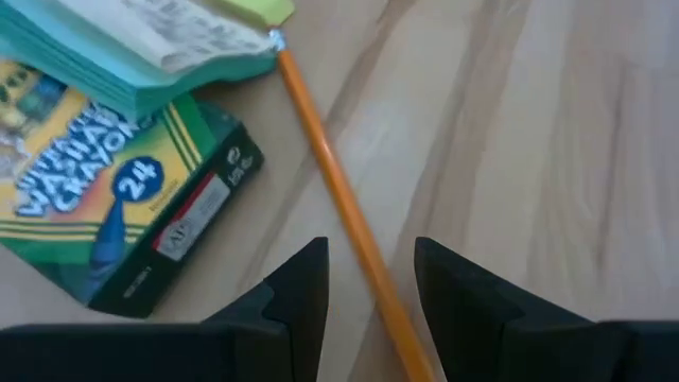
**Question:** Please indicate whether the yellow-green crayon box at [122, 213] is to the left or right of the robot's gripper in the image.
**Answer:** left

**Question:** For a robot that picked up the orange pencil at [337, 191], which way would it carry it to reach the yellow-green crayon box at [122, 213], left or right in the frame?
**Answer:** left

